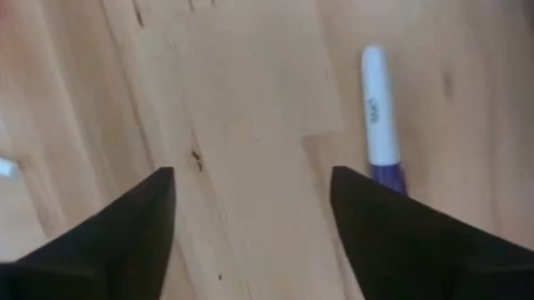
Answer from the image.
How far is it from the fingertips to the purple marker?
Estimated at 0.081m.
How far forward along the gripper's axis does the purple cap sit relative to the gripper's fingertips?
0.048m along the approach axis.
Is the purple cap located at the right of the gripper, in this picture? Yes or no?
yes
